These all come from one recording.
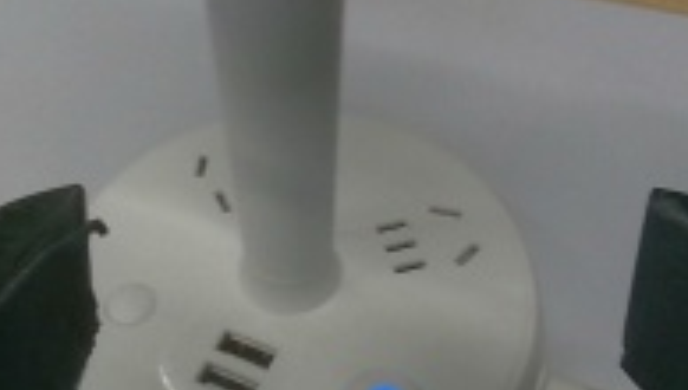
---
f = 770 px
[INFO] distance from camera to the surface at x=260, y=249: 16.7 cm.
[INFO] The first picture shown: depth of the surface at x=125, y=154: 25.0 cm.
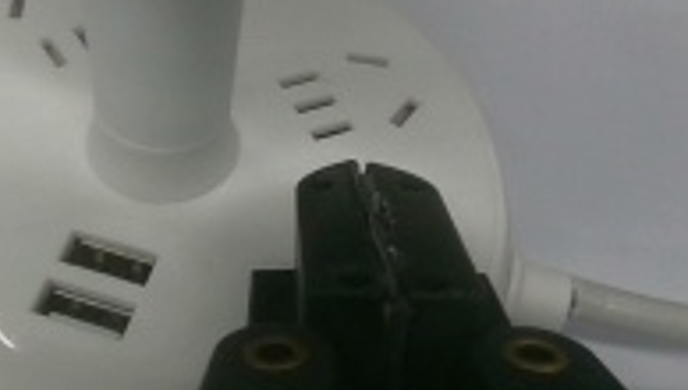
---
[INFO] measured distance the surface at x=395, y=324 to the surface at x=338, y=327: 0.6 cm.
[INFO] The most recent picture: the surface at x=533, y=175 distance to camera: 18.0 cm.
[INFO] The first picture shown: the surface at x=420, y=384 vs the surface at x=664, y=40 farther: The surface at x=664, y=40.
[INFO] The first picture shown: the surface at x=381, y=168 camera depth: 20.9 cm.
